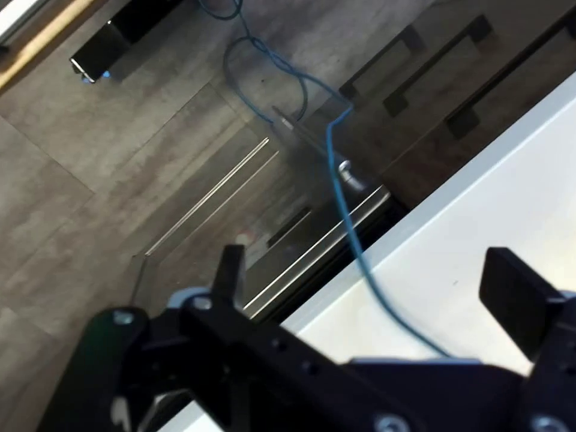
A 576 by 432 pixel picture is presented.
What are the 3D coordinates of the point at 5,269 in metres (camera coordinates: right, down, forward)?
(-0.850, 0.162, 1.305)

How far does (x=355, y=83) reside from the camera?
3.546ft

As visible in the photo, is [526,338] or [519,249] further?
[519,249]

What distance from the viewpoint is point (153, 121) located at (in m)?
1.239

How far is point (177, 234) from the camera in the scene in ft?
4.233

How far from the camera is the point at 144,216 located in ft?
4.333

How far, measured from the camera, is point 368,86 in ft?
3.405

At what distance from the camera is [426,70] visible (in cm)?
81.6

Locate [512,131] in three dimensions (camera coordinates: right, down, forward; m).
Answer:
(0.243, -0.092, 0.485)

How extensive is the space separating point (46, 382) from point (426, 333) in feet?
4.330

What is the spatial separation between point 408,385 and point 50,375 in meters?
1.586

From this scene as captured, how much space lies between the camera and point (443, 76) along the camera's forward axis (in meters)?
0.761

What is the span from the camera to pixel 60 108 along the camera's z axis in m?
1.189

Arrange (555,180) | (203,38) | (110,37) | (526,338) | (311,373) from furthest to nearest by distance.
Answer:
(203,38) > (110,37) > (555,180) > (526,338) > (311,373)

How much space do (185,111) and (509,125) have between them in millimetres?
919

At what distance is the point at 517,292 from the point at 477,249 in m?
0.383

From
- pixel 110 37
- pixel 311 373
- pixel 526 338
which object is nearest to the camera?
pixel 311 373

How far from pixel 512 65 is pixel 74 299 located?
132.5 cm

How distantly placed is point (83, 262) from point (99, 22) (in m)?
0.690

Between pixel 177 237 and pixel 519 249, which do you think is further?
pixel 177 237

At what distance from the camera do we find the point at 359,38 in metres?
1.247

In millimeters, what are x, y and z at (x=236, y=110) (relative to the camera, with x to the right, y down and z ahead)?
(-148, -305, 1264)

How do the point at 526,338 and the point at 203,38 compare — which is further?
the point at 203,38
